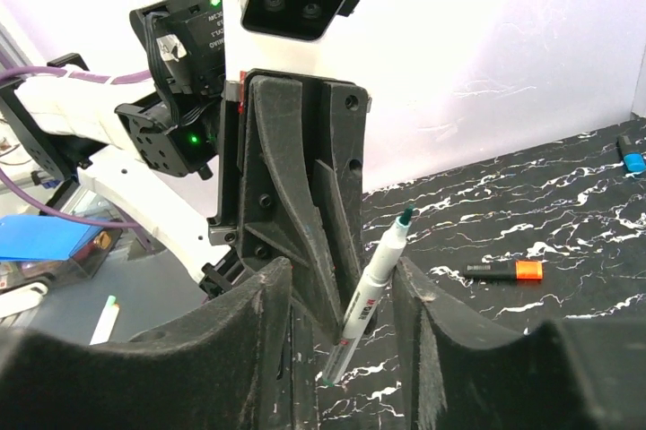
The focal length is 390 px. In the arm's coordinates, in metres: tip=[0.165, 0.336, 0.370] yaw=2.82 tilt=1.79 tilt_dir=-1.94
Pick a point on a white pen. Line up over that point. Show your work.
White pen: at (376, 275)
Spot straight below the gripper: (350, 296)
Gap right in the picture: about 0.014 m
Gap up in the picture: about -0.010 m (measured in the arm's xy plane; from this camera angle, the point appears above the landing spot)
Picture right, in the arm's axes = (cos(yaw), sin(yaw)) = (cos(2.82), sin(2.82)) = (-0.949, 0.316)
Picture up, in the arm's axes = (-sin(yaw), cos(yaw)) = (-0.316, -0.949)
Move = gap right * picture right + gap up * picture up = 0.014 * (-0.949, 0.316) + (-0.010) * (-0.316, -0.949) = (-0.010, 0.014) m
New position = tip + move = (0.165, 0.336) + (-0.010, 0.014) = (0.155, 0.350) m
Length of the move = sqrt((-0.010)^2 + 0.014^2) = 0.017 m
Lined up before the move (within 0.02 m)? 0.017 < 0.02, so yes
